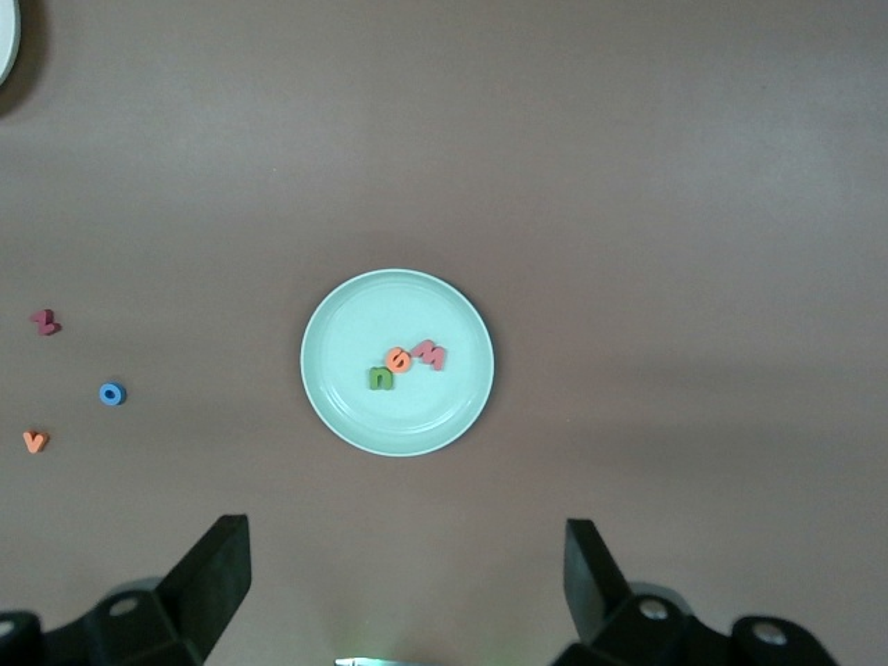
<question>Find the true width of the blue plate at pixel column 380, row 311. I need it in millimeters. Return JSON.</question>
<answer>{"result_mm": 199}</answer>
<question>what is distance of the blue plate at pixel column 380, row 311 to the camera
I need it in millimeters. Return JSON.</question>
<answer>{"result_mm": 558}</answer>
